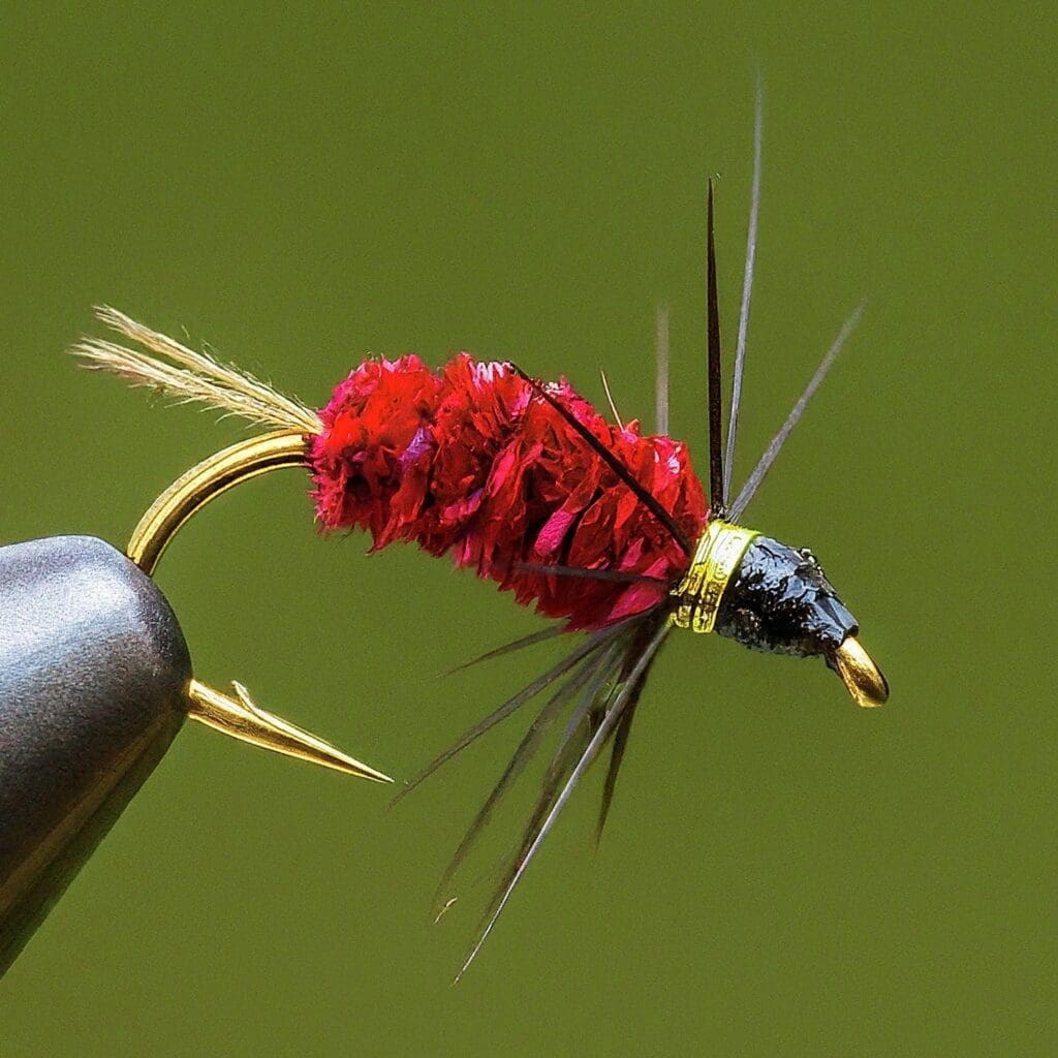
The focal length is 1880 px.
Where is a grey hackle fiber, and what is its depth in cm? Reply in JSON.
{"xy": [746, 291], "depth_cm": 4.1}
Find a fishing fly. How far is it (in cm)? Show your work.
Position in the image: (537, 525)
Edge pixels: (81, 347), (887, 690)
Apparent size = √((887 - 81)² + (690 - 347)²) = 876 px
Real size ≈ 1.9 cm
Distance = focal length · real size / apparent size = 1880 · 1.9 / 876 = 4.1 cm
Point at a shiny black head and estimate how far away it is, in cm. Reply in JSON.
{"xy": [796, 615], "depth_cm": 3.9}
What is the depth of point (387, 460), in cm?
4.0
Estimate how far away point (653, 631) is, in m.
0.04
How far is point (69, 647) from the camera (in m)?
0.04
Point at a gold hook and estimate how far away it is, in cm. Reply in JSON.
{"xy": [150, 554], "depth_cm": 4.2}
